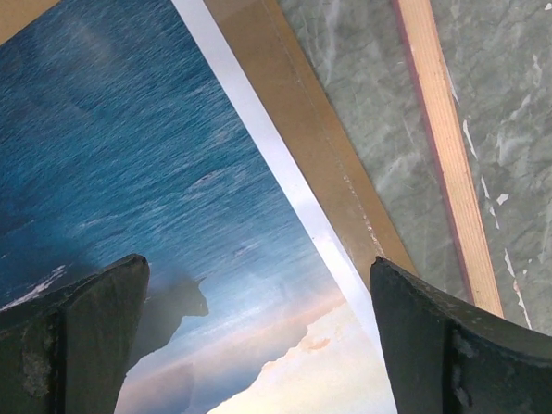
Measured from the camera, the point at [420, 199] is 27.7 cm away.
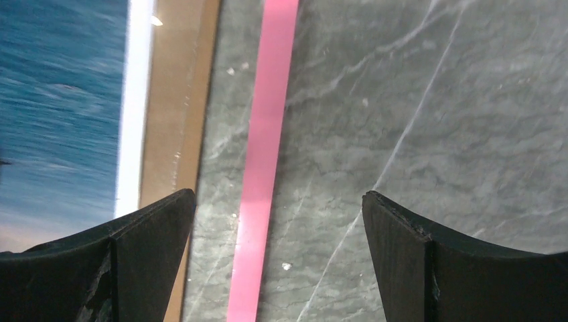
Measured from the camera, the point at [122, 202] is 21.1 cm away.
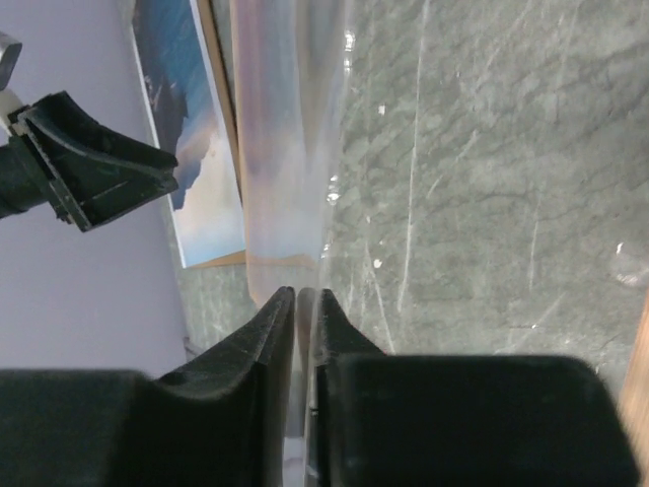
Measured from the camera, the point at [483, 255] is 21.2 cm away.
